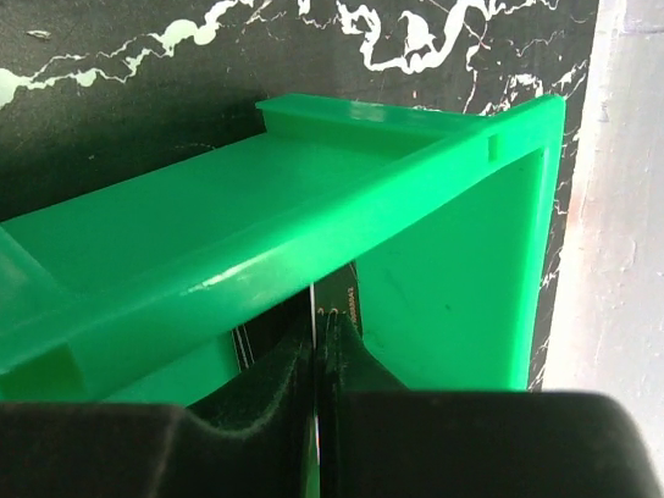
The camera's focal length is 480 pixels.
Find the depth of the thin dark credit card at 347,297. Round it. Write numbers in words.
nineteen centimetres
What's the range from the camera to the bin at 442,166? Round it. Write numbers in words.
nine centimetres
What distance is the spot at 400,298 from the camera at? Round it. Write numbers in words.
eighteen centimetres
Which object lies further away from the lens, the spot at 21,275 or the spot at 465,378?
the spot at 465,378
From where the camera is, is the spot at 9,216 the more distant one compared to the spot at 593,32? True or false?
false
Which has the larger depth value, the spot at 44,32 or the spot at 485,269?
the spot at 485,269
